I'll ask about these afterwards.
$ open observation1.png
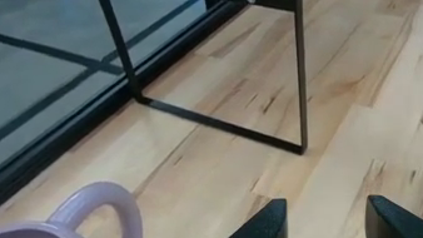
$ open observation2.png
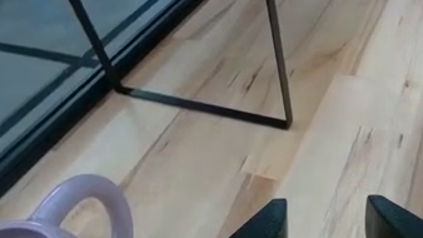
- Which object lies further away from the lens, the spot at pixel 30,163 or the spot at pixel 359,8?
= spot at pixel 359,8
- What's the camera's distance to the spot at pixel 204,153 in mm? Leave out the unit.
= 367
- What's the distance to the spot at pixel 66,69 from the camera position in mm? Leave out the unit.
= 2262
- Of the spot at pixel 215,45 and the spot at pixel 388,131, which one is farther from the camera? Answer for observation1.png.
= spot at pixel 215,45
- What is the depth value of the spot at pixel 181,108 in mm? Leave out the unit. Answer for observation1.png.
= 449
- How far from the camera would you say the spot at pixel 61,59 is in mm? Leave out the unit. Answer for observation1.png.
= 2411
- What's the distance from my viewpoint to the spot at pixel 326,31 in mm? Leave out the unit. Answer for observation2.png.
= 470
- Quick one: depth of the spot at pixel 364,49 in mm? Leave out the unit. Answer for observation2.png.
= 429
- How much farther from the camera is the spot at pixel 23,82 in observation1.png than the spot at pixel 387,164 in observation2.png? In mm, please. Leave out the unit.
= 1978
